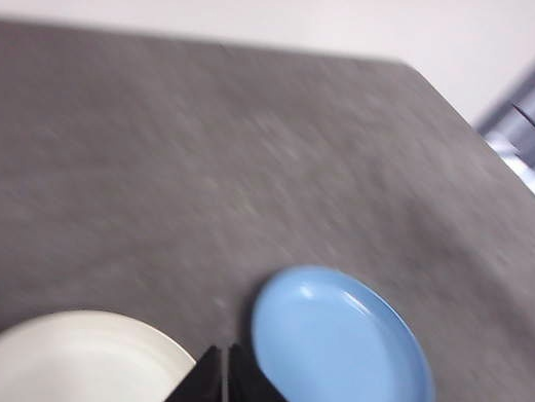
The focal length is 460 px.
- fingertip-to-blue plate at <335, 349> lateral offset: Right: 112 millimetres
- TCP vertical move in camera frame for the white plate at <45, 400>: Down
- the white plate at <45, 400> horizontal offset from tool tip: Left: 135 millimetres
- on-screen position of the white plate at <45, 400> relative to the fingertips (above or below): Below
